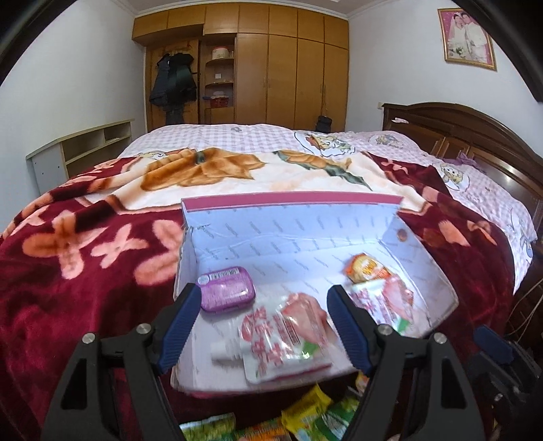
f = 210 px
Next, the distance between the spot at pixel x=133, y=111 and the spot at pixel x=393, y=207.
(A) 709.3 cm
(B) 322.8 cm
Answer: B
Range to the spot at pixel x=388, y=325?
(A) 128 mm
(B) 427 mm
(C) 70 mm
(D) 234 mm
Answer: C
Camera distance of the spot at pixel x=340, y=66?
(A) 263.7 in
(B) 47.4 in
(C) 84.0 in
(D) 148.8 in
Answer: C
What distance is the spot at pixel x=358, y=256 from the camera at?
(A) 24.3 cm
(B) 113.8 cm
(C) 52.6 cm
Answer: A
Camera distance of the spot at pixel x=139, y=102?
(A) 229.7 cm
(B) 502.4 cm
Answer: A
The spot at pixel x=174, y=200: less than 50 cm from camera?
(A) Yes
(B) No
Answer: A
